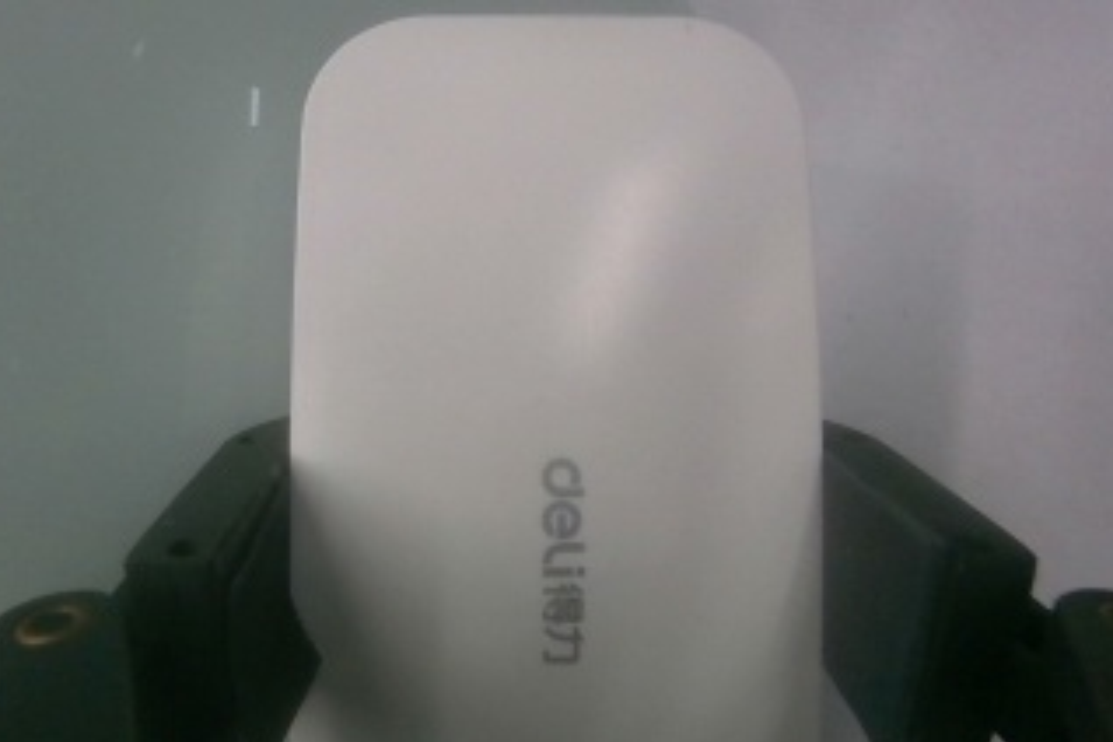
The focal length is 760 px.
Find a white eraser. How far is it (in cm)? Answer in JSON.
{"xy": [554, 446], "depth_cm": 8.4}
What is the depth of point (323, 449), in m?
0.086
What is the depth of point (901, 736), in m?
0.073
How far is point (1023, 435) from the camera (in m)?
0.143
